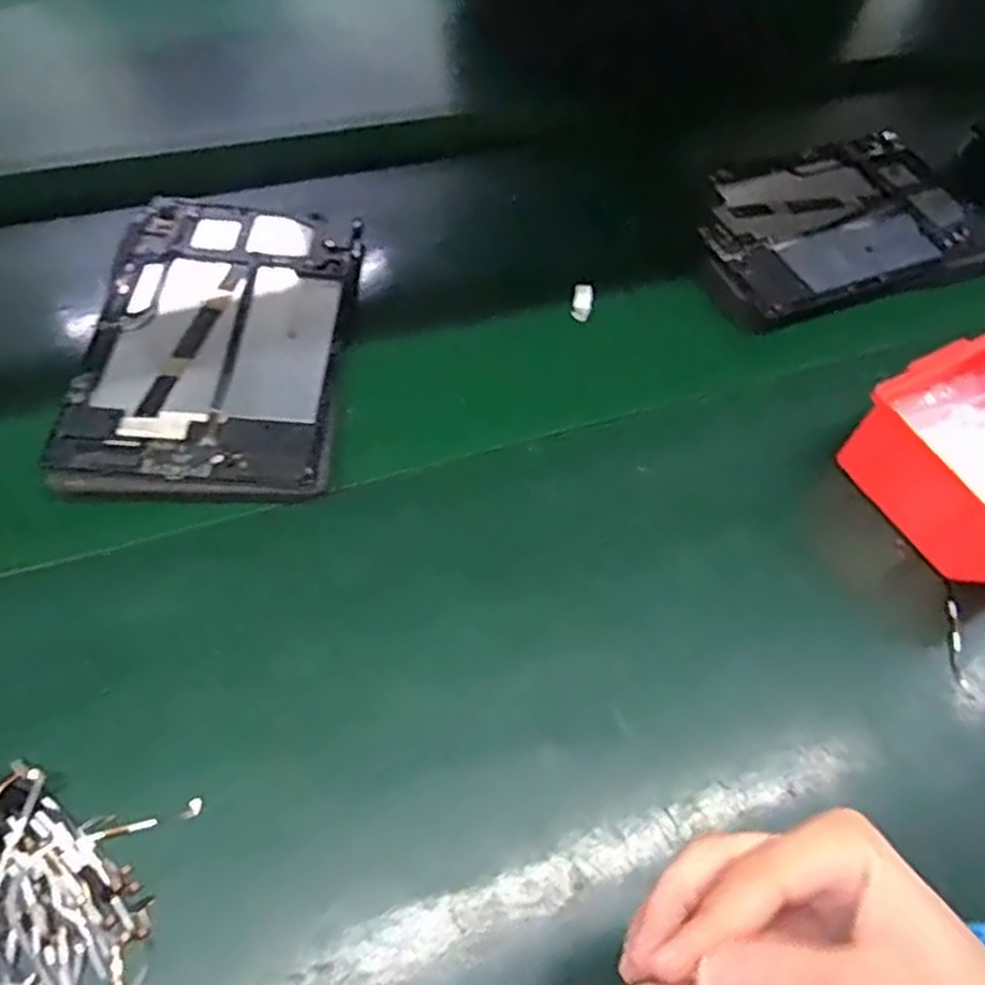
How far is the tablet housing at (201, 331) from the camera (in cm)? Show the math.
Endpoints: (44, 447), (331, 445)
Physical size ≈ 18.8 cm
Apparent size = √((331 - 44)² + (447 - 445)²) = 287 px
Focal length ≈ 780 px
Distance from the camera = focal length · physical size / apparent size = 780 · 18.8 / 287 = 51.1 cm
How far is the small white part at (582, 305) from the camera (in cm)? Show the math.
Endpoints: (585, 283), (579, 322)
Physical size ≈ 2.9 cm
Apparent size = √((585 - 579)² + (322 - 283)²) = 39 px
Distance from the camera = focal length · physical size / apparent size = 780 · 2.9 / 39 = 58.0 cm
